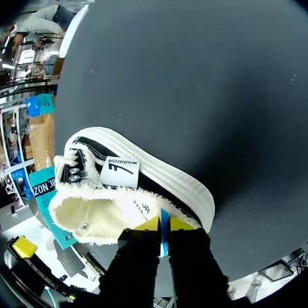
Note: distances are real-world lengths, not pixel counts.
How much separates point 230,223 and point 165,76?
17.3 centimetres

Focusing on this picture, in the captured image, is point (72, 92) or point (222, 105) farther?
point (72, 92)

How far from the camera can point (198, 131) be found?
11.9cm

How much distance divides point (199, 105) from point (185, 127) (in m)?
0.025

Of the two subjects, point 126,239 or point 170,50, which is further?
point 170,50

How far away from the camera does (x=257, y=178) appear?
93 mm

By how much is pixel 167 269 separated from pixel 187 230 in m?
0.226

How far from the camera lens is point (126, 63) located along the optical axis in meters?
0.148

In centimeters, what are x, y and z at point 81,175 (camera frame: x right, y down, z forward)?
(-7.0, 2.0, 11.4)

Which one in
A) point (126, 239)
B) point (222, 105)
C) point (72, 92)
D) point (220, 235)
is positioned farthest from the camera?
point (72, 92)

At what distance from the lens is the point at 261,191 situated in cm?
9.2

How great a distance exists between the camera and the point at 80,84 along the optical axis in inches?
8.85

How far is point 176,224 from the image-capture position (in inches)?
3.28

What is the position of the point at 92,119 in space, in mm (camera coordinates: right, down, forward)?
(-108, -61, 216)

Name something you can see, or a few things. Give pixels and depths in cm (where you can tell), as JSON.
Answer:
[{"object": "blue strip", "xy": [165, 233]}, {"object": "tongue label", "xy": [120, 172], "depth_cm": 11.8}]

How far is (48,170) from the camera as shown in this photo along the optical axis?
0.435m

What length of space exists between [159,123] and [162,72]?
0.057 metres

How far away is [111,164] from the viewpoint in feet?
0.413
